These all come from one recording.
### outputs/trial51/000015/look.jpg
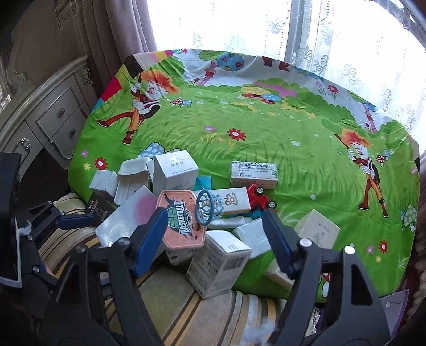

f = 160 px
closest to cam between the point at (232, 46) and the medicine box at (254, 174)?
medicine box at (254, 174)

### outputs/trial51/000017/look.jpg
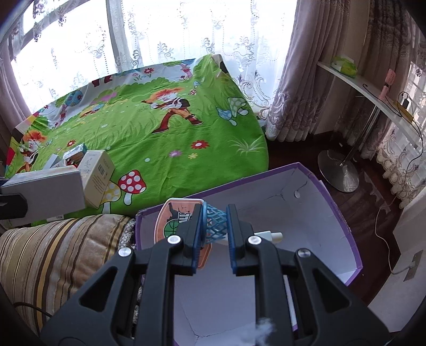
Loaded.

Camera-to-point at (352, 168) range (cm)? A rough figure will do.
101

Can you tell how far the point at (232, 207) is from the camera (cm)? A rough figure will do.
11

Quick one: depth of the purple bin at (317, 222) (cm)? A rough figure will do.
26

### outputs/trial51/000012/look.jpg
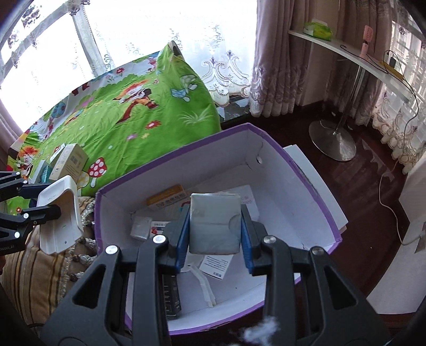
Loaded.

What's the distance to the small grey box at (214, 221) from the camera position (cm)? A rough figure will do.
10

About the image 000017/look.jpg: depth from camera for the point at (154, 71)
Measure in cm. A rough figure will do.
58

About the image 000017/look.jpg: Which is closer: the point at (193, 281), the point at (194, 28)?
point at (193, 281)

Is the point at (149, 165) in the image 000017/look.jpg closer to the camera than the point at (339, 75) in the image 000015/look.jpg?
yes

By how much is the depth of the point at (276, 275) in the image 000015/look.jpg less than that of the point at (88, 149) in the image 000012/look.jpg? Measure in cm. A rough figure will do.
17

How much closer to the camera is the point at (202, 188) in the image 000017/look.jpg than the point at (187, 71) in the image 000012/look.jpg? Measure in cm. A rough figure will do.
9

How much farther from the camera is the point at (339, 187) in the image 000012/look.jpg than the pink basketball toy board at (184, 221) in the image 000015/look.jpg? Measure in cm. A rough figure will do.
66

